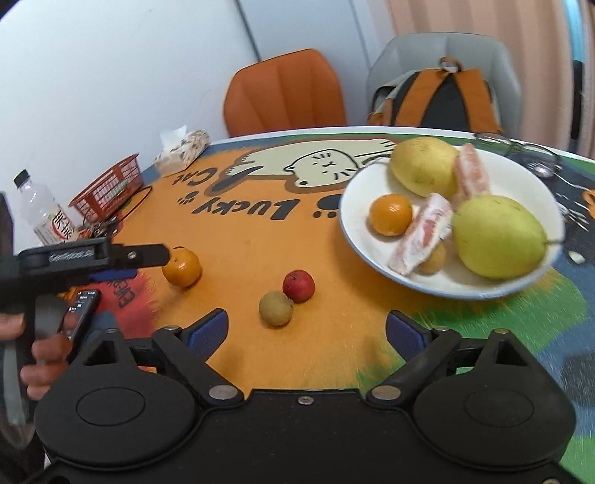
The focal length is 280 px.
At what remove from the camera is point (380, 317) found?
0.198 metres

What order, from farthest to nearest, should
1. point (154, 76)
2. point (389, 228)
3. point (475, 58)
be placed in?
point (154, 76), point (475, 58), point (389, 228)

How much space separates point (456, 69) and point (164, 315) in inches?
31.04

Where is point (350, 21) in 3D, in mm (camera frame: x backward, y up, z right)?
(-768, 826, 165)

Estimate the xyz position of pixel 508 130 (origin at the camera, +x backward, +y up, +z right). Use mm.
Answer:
(-492, 277, 488)

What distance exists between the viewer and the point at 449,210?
0.189m

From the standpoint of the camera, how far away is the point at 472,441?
0.036 m

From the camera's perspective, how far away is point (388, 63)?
0.674 m

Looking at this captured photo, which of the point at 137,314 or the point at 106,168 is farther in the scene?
the point at 106,168

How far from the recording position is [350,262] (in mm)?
246

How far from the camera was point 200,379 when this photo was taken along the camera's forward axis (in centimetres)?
6.1

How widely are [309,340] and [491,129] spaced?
1.972 ft

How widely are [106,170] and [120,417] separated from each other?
2.906ft

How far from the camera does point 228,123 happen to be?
3.313ft

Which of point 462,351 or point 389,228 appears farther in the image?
point 389,228

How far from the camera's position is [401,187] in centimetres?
28.0

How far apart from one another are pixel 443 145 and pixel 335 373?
0.731ft
